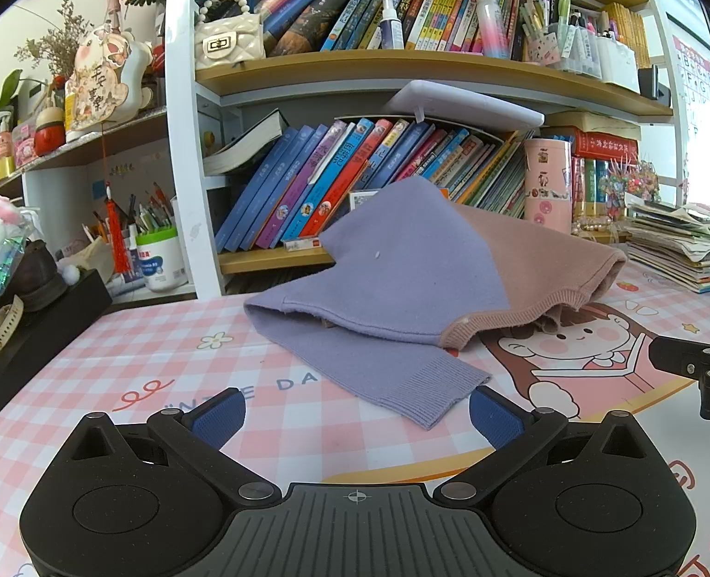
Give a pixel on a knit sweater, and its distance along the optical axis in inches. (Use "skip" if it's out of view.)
[418, 274], 13.3 inches
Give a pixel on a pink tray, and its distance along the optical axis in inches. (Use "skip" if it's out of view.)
skip
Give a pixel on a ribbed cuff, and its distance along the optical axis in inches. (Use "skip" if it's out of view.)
[432, 394], 8.9 inches
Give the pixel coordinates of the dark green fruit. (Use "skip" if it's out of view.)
skip
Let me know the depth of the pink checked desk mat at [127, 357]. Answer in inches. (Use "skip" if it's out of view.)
12.4
